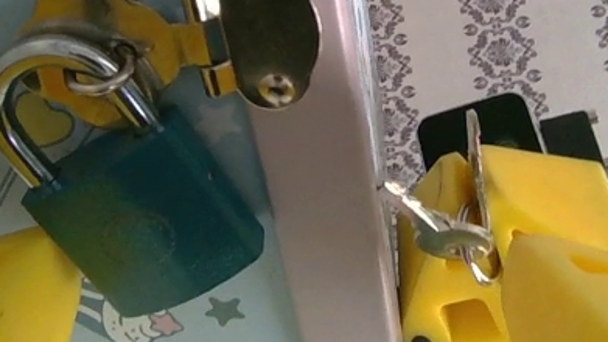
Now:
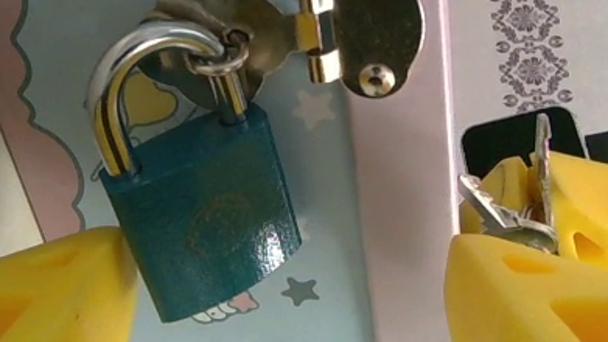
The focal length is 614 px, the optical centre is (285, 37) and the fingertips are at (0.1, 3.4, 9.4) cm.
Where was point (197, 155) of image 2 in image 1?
[113, 163]
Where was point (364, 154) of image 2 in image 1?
[276, 166]
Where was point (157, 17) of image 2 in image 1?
[39, 32]
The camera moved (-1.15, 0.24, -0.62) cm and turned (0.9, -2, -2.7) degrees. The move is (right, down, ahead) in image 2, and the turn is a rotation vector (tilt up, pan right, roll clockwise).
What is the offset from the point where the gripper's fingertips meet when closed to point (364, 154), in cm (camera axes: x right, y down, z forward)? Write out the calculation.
In image 1: (276, 166)
Lens distortion: small
Without the rotation = (276, 166) rotated by (-0.9, 2, 2.7) degrees = (291, 176)
Parallax in x = 291 - 364 = -73 px
Pixels from centre = 291 - 285 = 6 px
Depth = (focal length × move right - pixels from centre × move ahead) / parallax = (614 × (-1.15) - 6 × (-0.62)) / (-73) = (-706.1 - (-3.72)) / (-73) = -702.38 / (-73) = 9.6 cm
Right of the camera = (x - centre x) × depth / focal length = (364 - 285) × 9.6 / 614 = 1.2 cm
Down from the camera = (y - centre y) × depth / focal length = (154 - 37) × 9.6 / 614 = 1.8 cm
Offset = (right, down, depth) - fingertips = (1.2, 1.8, 9.6) - (0.1, 3.4, 9.4) = (1.1, -1.6, 0.2) cm
Between the fingers? maybe
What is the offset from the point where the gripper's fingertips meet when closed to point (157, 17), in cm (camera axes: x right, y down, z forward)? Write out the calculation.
In image 1: (39, 32)
Lens distortion: small
Without the rotation = (39, 32) rotated by (-0.9, 2, 2.7) degrees = (64, 31)
Parallax in x = 64 - 157 = -93 px
Pixels from centre = 64 - 285 = -221 px
Depth = (focal length × move right - pixels from centre × move ahead) / parallax = (614 × (-1.15) - (-221) × (-0.62)) / (-93) = (-706.1 - 137.02) / (-93) = -843.12 / (-93) = 9.1 cm
Right of the camera = (x - centre x) × depth / focal length = (157 - 285) × 9.1 / 614 = -1.9 cm
Down from the camera = (y - centre y) × depth / focal length = (17 - 37) × 9.1 / 614 = -0.3 cm
Offset = (right, down, depth) - fingertips = (-1.9, -0.3, 9.1) - (0.1, 3.4, 9.4) = (-2.0, -3.7, -0.3) cm
Between the fingers? no
